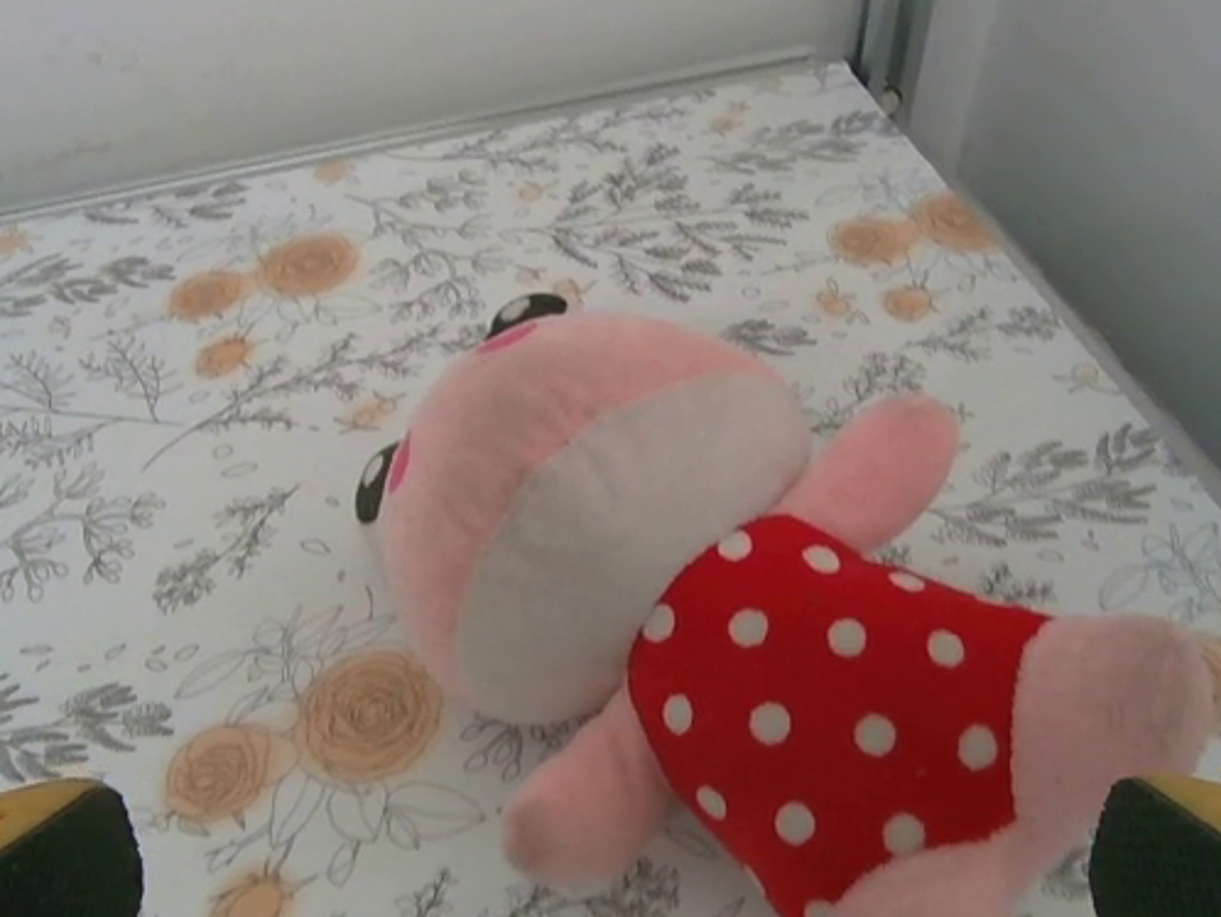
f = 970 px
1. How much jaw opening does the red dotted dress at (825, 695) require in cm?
about 7.9 cm
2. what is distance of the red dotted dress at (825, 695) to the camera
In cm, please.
about 19.4 cm
